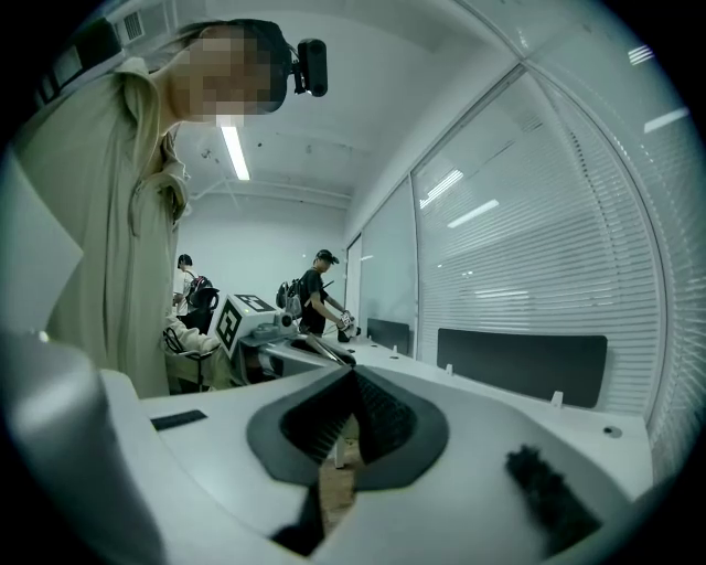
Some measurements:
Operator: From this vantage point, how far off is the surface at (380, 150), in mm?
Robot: 1918 mm
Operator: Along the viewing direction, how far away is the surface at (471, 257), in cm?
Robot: 74.9 cm
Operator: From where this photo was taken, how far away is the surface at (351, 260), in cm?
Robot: 293.4 cm
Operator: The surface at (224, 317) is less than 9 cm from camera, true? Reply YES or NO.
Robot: NO
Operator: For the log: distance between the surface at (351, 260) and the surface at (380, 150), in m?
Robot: 1.792 m
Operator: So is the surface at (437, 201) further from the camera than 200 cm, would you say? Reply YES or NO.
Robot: NO
